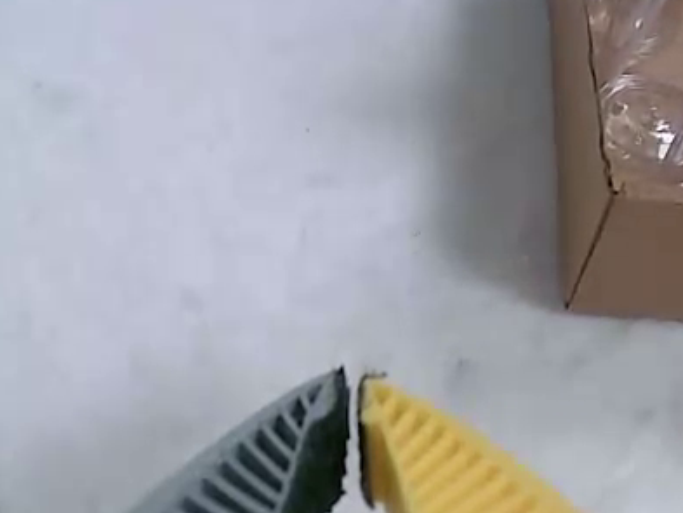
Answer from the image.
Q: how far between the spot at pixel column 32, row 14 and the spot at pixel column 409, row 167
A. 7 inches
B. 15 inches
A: A.
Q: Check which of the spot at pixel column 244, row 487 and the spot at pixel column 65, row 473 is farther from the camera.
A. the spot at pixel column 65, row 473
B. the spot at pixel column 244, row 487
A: A.
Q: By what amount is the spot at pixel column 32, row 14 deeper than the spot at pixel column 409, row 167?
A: 2 inches.
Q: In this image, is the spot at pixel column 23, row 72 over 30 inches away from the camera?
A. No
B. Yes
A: A.
